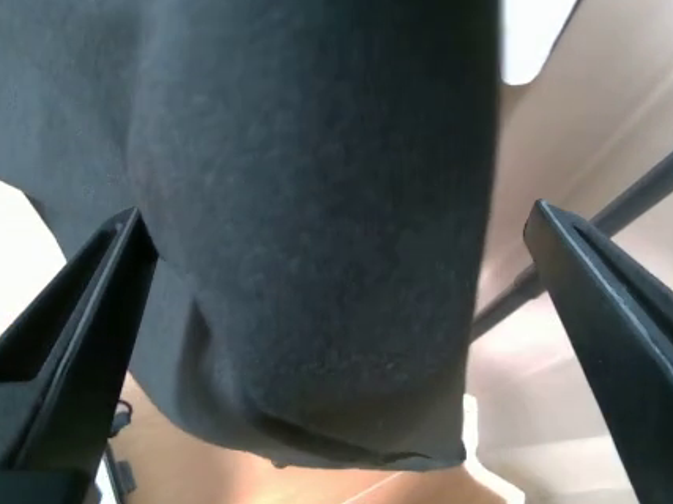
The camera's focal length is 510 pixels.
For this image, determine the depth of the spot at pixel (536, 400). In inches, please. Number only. 39.4
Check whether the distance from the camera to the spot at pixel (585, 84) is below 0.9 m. yep
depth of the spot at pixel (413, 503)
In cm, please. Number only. 110.3
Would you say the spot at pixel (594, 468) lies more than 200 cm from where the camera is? nope
